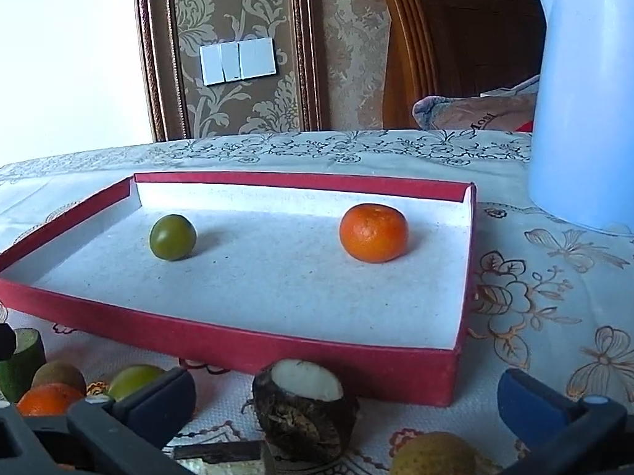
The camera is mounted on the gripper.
[request] If I'm looking through this camera, how far away is the tray (mm)? Leave out the unit.
[reply] 280
[request] What's the orange at (x=371, y=229)'s width (mm)? Leave out the unit.
[reply] 43
[request] Distance of the kettle from the lens (mm)? Leave out the unit.
[reply] 299
[request] Okay, the orange at (x=371, y=229) versus the headboard: which one's closer to the camera?
[reply] orange
